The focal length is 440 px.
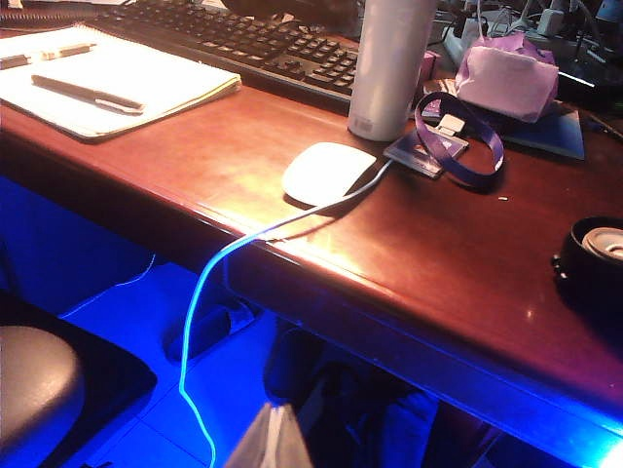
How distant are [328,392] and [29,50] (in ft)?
2.772

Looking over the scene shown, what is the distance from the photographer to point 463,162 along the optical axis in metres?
0.465

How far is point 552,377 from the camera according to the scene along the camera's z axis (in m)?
0.256

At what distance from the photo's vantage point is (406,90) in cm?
45.4

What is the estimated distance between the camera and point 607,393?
24.8cm

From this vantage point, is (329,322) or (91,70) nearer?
(329,322)

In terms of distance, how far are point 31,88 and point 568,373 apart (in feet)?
1.814

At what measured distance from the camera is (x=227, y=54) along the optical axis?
1.932 feet

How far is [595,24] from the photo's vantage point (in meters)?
0.865

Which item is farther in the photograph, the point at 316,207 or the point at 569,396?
the point at 316,207

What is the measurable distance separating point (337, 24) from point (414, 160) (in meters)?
0.468

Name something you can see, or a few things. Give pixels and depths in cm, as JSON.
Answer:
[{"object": "cap", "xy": [596, 261], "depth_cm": 28.1}]

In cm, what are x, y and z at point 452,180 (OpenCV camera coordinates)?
(12.8, -5.3, 42.8)

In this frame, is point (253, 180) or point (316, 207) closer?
point (316, 207)

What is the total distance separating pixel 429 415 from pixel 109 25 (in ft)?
2.579

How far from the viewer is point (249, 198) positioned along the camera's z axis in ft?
1.196

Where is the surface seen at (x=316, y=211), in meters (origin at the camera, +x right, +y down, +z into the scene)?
(-0.002, -0.019, 0.348)

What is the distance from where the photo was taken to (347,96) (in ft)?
1.740
